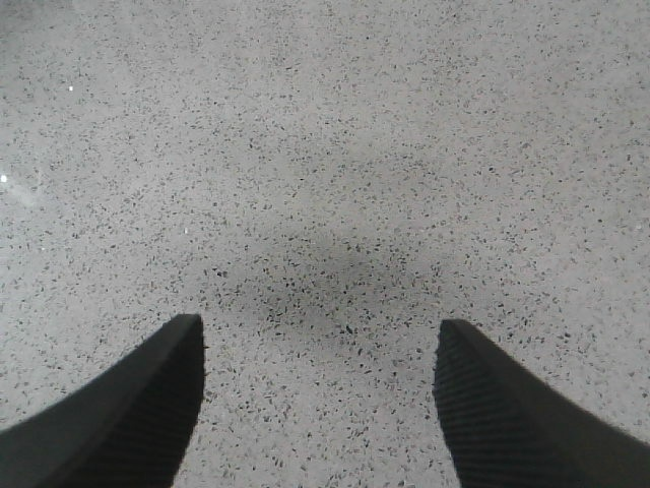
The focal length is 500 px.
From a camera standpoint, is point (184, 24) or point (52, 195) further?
point (184, 24)

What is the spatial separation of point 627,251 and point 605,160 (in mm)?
62

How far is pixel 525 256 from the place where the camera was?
11.65 inches

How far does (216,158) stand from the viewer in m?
0.340

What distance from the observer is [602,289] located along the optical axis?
28.5 centimetres

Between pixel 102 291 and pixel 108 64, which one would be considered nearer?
pixel 102 291

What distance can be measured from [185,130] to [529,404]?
0.316 m

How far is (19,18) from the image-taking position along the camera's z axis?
1.338 ft

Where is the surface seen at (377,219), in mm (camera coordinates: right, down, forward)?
(35, -8, 313)

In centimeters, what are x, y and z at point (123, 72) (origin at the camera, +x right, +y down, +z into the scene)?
(-14.8, -11.9, 37.7)

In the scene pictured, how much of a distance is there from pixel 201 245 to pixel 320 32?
188 mm

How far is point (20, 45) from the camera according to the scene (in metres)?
0.396

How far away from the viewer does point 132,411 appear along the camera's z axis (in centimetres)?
7.6

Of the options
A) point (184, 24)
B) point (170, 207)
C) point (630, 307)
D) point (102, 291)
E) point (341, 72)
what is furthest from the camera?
point (184, 24)

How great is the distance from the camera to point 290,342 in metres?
0.285

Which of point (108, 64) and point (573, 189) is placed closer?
point (573, 189)

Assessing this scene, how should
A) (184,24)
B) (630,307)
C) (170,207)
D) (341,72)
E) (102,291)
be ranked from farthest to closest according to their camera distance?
(184,24) > (341,72) > (170,207) > (102,291) > (630,307)

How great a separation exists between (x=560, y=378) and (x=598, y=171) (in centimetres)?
13.4

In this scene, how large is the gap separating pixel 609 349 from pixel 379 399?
12.7 centimetres

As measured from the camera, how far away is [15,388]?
28.6 centimetres

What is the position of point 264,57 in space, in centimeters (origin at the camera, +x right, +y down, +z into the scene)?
(-4.2, -13.0, 37.3)

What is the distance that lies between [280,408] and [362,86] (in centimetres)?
22.1

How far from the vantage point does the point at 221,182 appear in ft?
1.087
